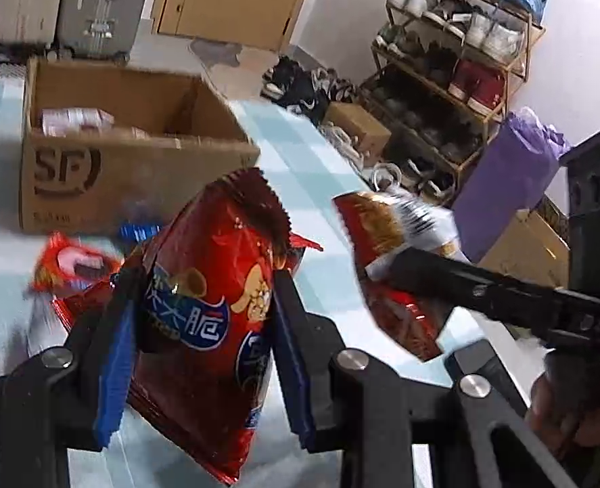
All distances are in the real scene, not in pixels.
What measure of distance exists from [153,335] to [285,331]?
0.038 m

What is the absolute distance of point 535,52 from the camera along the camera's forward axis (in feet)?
5.621

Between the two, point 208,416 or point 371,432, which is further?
point 208,416

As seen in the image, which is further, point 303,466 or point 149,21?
point 149,21

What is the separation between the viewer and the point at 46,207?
0.341 metres

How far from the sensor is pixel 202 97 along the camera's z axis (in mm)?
487

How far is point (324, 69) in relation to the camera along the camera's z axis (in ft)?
8.788

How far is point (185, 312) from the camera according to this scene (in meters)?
0.102

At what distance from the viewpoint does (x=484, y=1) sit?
159.9 centimetres

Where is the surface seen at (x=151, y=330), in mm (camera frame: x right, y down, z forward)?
(-39, 25, 108)

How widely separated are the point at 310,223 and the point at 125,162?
0.277 metres

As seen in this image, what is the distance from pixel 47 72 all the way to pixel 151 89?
0.133 meters

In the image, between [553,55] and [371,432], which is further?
[553,55]

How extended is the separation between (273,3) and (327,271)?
109.12 inches

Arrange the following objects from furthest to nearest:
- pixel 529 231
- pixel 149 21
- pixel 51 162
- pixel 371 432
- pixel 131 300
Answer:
pixel 149 21 → pixel 529 231 → pixel 51 162 → pixel 131 300 → pixel 371 432

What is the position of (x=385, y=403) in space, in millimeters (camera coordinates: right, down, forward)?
(17, 30, 73)

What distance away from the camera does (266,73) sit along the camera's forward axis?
2.481 meters

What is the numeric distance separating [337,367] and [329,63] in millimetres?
3076

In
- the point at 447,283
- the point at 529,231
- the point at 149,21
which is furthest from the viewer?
the point at 149,21

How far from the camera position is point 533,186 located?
1.596m

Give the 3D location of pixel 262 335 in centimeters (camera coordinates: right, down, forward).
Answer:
(-0.9, 2.4, 10.9)

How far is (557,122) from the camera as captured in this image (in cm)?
172.5

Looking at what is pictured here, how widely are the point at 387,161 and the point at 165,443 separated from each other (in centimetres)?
209.1
